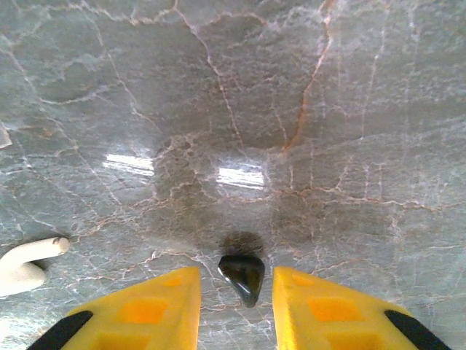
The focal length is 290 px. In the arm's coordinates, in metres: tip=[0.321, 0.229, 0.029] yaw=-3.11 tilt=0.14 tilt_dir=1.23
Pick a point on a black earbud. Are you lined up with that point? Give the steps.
Black earbud: pixel (244, 278)
Spot straight below the gripper: (237, 264)
Gap right in the image: about 0.003 m
Gap up in the image: about -0.004 m
Image right, in the arm's axes = (cos(yaw), sin(yaw)) = (cos(-3.11), sin(-3.11)) = (-1.000, -0.032)
Image up, in the arm's axes = (-sin(yaw), cos(yaw)) = (0.032, -1.000)
Move = gap right * image right + gap up * image up = 0.003 * (-1.000, -0.032) + (-0.004) * (0.032, -1.000) = (-0.003, 0.004) m
Target = tip + move = (0.321, 0.229) + (-0.003, 0.004) = (0.318, 0.233) m
Length of the move = sqrt((-0.003)^2 + 0.004^2) = 0.005 m
Lined up (within 0.02 m)? 0.005 < 0.02, so yes
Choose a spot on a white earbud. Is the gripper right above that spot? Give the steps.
White earbud: pixel (26, 266)
Spot straight below the gripper: (237, 264)
Gap right in the image: about -0.076 m
Gap up in the image: about -0.005 m
Image right, in the arm's axes = (cos(yaw), sin(yaw)) = (cos(-3.11), sin(-3.11)) = (-1.000, -0.032)
Image up, in the arm's axes = (-sin(yaw), cos(yaw)) = (0.032, -1.000)
Move = gap right * image right + gap up * image up = -0.076 * (-1.000, -0.032) + (-0.005) * (0.032, -1.000) = (0.076, 0.007) m
Target = tip + move = (0.321, 0.229) + (0.076, 0.007) = (0.397, 0.236) m
Length of the move = sqrt(0.076^2 + 0.007^2) = 0.076 m
Lined up (within 0.02 m)? 0.076 >= 0.02, so no
